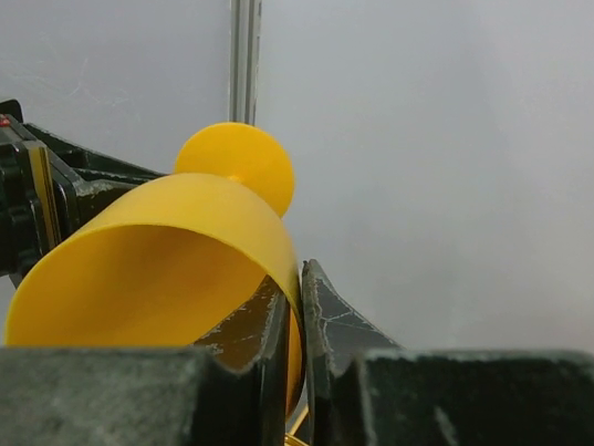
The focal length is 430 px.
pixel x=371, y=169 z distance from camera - 58.2 centimeters
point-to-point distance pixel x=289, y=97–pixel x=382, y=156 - 18.5 centimeters
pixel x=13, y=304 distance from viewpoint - 11.4 centimeters
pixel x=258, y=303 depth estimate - 10.1 centimeters
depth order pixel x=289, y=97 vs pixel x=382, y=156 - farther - pixel x=289, y=97
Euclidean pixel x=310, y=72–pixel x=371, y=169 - 16.4 centimeters
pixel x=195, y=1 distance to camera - 59.1 centimeters
